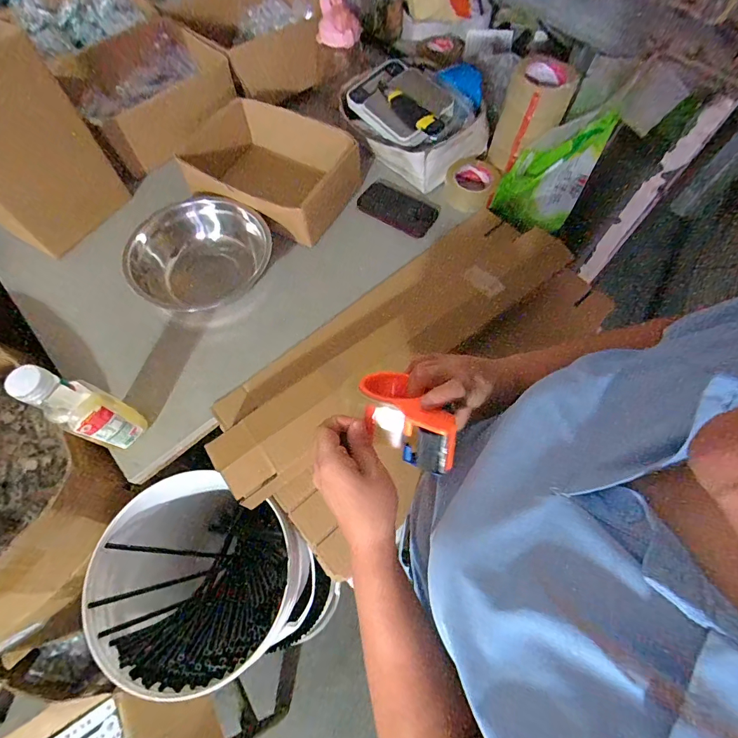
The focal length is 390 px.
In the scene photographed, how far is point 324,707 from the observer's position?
46.54 inches

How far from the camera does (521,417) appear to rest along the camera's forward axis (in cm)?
33.5

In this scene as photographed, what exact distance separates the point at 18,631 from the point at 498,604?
0.802 meters

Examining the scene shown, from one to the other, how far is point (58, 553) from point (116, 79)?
3.465ft

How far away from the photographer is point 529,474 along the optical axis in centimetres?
28.2

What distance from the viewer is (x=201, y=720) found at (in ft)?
2.150

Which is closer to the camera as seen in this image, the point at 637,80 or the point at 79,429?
the point at 79,429

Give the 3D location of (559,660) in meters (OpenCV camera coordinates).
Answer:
(0.097, 0.148, 0.197)

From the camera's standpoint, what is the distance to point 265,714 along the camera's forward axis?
3.380 feet

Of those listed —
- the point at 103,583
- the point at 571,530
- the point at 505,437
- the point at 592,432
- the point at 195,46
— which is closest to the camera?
the point at 571,530

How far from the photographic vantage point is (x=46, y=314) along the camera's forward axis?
0.714 meters

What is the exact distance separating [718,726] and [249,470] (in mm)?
480

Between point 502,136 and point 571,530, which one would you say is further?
point 502,136

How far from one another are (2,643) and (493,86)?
1.426 meters

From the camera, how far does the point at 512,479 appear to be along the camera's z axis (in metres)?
0.290

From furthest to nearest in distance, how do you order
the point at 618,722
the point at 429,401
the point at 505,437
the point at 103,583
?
1. the point at 103,583
2. the point at 429,401
3. the point at 505,437
4. the point at 618,722

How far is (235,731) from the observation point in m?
0.933

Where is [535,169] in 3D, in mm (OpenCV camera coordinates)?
(319, -382, 743)

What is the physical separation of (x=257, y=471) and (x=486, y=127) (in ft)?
2.694

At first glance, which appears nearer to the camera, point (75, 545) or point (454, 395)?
point (454, 395)

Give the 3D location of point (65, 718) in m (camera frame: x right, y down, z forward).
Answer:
(-0.478, 0.552, 0.612)

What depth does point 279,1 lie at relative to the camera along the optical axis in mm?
1050

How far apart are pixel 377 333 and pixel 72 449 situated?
0.482 metres
